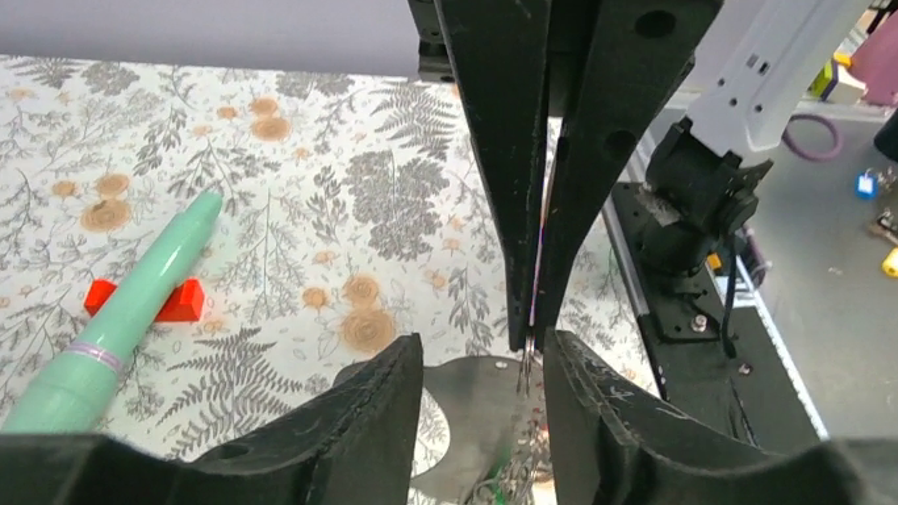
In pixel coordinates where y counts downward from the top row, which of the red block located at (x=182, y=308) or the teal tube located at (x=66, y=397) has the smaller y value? the red block
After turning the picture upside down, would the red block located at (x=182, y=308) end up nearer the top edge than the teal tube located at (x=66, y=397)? no
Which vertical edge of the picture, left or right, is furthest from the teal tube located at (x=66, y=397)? right
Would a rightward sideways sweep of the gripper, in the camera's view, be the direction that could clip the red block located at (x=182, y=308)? no
